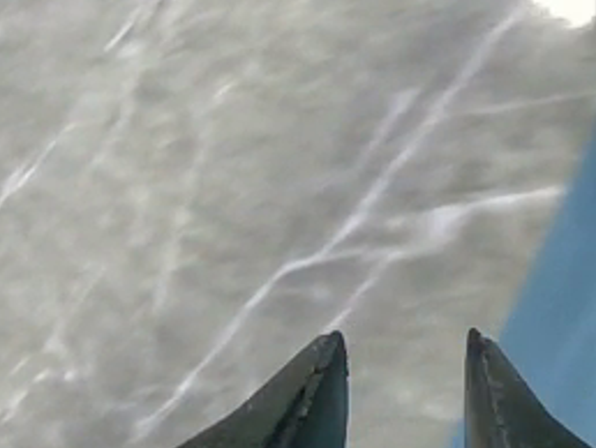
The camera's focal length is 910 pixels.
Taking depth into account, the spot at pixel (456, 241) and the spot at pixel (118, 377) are 16.7 cm apart.
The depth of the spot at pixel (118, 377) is 38.6 cm.
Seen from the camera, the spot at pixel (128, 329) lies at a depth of 38.4 cm.
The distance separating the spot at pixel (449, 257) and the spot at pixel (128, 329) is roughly 15.3 cm.
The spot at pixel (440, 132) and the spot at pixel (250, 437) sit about 20.8 cm from each other.
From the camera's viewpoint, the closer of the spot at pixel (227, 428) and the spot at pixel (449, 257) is the spot at pixel (227, 428).
